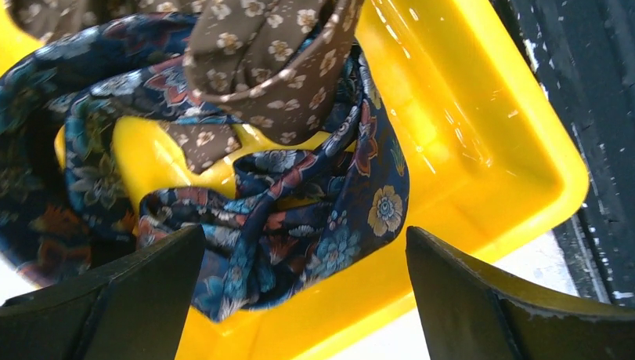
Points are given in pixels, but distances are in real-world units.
- Based on this photo, what's the distance between point (307, 220) and point (426, 332)? Reply in plain English.
- It's about 84 mm.
- Kindly provide the distance between point (276, 250) and point (146, 69). Reply in plain English.
- Around 117 mm, point to point.
- Depth to point (307, 220), please. Reply in plain English.
- Looks like 184 mm.
